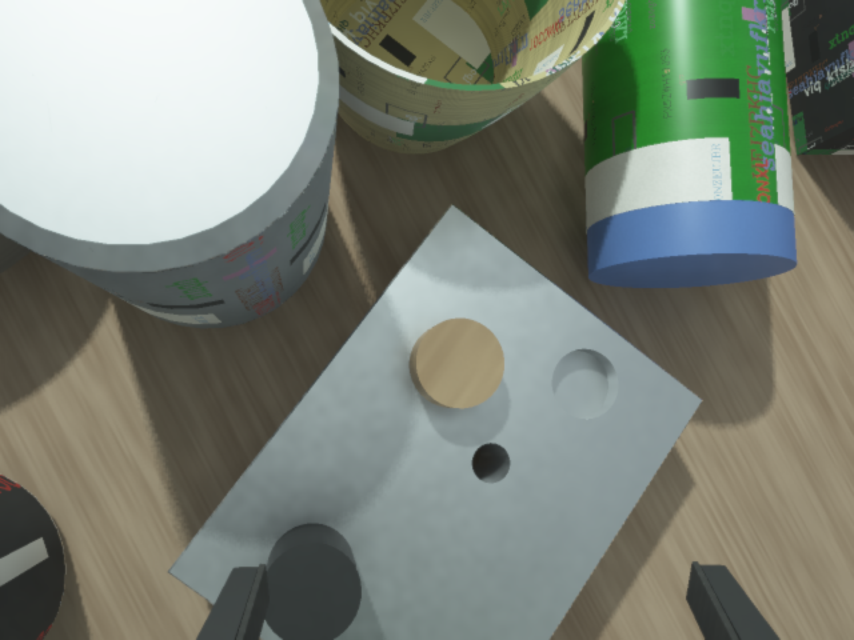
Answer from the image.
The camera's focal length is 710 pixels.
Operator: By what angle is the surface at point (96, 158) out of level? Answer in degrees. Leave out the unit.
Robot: 0
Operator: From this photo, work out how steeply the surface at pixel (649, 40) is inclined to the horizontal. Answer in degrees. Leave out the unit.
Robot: 43
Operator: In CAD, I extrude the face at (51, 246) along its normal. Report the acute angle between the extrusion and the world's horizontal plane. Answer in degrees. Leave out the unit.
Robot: 45
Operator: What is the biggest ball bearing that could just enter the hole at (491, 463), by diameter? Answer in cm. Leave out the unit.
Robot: 1
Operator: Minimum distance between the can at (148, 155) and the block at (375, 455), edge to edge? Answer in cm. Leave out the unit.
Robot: 2
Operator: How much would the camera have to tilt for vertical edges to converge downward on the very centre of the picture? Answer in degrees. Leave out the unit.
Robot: 11
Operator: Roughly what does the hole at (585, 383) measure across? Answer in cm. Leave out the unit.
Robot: 2
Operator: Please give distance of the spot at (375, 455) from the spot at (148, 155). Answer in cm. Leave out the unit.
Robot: 11
